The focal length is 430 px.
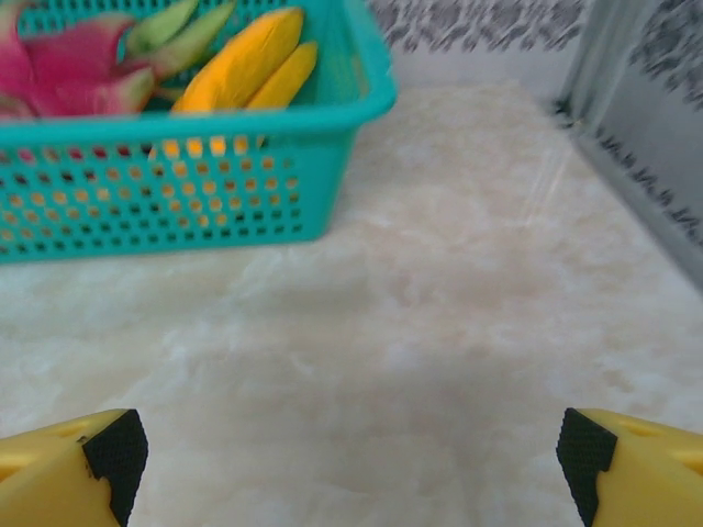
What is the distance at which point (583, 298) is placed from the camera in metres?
0.253

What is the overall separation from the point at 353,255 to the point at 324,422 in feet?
0.364

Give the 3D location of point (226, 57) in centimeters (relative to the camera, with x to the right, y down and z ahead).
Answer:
(-8.8, -14.9, 30.3)

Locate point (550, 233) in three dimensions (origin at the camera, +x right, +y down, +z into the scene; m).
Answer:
(0.135, -0.024, 0.292)

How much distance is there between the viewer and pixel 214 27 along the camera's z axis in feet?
1.070

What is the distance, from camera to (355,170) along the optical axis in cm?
34.0

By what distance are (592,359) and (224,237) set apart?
0.217m

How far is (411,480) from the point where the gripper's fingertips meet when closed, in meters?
0.106

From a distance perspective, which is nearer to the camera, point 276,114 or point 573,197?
point 276,114

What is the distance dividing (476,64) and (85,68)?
0.356 m

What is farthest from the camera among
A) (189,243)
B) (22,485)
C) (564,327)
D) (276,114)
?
(189,243)

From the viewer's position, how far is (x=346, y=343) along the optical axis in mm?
229

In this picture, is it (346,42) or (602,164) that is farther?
(602,164)

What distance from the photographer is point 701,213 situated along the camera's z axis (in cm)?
34.5

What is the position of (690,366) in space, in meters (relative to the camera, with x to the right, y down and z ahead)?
(0.175, 0.051, 0.221)

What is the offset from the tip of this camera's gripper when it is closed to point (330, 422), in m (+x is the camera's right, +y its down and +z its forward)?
(-0.011, 0.036, 0.106)

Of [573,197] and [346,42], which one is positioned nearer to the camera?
[346,42]

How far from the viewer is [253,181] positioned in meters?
0.229

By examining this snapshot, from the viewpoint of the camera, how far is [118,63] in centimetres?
28.1

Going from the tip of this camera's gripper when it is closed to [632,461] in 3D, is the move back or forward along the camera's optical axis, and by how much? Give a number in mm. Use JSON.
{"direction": "back", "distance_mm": 22}

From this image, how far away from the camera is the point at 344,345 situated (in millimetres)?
228

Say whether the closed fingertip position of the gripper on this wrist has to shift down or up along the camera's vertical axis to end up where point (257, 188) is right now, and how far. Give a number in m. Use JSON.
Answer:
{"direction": "up", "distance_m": 0.078}

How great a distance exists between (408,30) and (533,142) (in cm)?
16.3

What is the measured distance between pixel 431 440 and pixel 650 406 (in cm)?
10.9

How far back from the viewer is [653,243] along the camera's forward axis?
28.6cm

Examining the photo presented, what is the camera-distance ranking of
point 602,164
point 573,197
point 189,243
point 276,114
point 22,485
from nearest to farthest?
point 22,485 → point 276,114 → point 189,243 → point 573,197 → point 602,164

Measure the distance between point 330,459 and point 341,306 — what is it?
85mm
